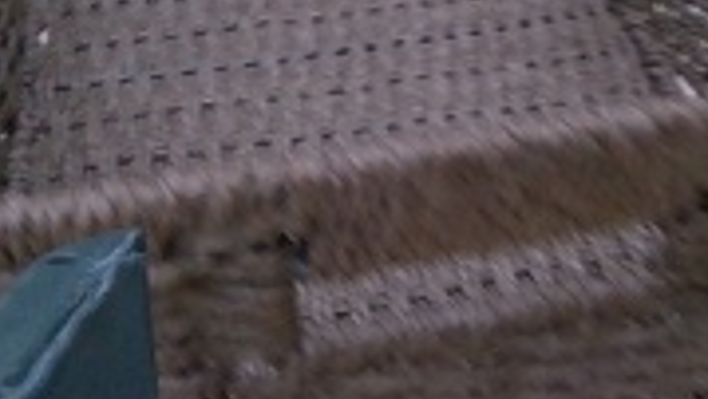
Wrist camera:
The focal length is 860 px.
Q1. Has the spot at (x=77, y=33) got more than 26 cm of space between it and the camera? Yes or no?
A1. Yes

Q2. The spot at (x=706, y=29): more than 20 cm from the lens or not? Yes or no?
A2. Yes

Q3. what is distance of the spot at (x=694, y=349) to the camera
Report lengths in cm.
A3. About 21.1 cm from the camera.

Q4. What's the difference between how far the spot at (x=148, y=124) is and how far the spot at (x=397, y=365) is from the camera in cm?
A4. I'd say 13.3 cm.

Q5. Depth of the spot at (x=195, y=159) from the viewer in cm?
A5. 30.4 cm from the camera.

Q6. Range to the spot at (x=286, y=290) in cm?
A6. I'd estimate 15.6 cm.

